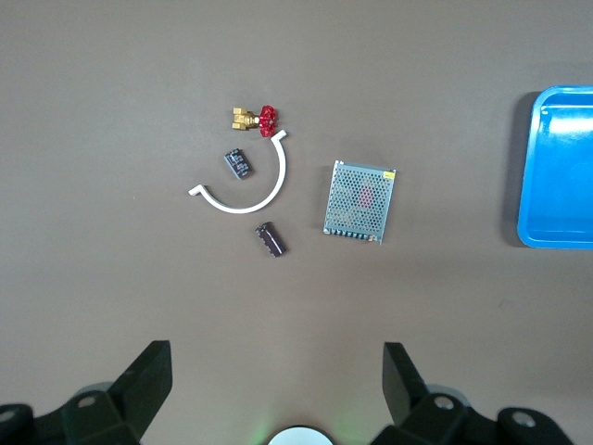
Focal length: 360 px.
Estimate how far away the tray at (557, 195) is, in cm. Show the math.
Actual size ≈ 26.4 cm
Edges: (555, 86), (555, 247)
Size in the image = 247 - 86 = 161 px
Distance = focal length · actual size / size in the image = 360 · 26.4 / 161 = 59.0 cm
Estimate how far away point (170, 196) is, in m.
0.65
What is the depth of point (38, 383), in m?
0.73
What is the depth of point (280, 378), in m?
0.70
